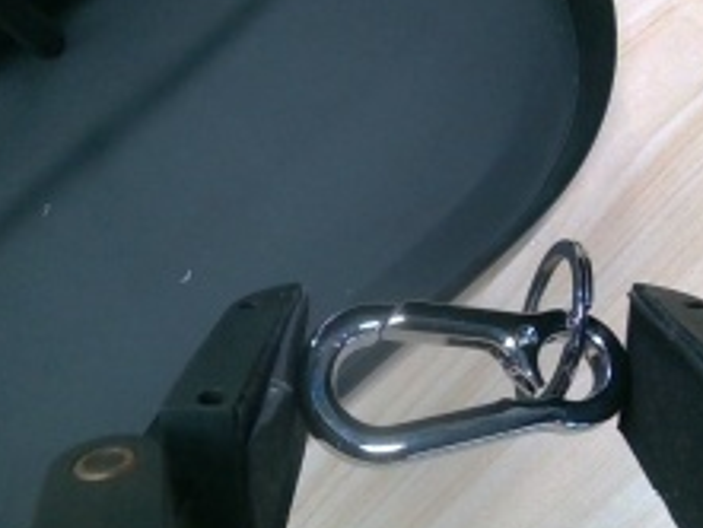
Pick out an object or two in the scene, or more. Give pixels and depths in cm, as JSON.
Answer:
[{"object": "shiny metal carabiner", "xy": [450, 383], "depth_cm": 22.6}, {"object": "dark oval tray", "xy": [42, 198], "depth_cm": 22.7}]

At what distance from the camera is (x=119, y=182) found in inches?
8.98

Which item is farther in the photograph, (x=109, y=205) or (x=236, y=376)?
(x=109, y=205)

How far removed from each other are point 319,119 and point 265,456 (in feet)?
0.553

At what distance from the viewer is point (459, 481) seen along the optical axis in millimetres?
225

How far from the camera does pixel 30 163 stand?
228 millimetres

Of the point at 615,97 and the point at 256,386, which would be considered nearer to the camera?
the point at 256,386

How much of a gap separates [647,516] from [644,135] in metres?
0.132

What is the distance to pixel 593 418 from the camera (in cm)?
9.3

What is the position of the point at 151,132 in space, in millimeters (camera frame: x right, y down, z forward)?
(-64, -42, 229)

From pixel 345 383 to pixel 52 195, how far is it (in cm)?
11.1

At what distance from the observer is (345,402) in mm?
225

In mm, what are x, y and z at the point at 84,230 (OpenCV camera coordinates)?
(-85, -10, 227)

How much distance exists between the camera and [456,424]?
89 mm

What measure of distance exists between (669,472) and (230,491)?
0.055 meters

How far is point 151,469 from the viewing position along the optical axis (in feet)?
0.218

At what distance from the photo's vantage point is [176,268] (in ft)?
0.744
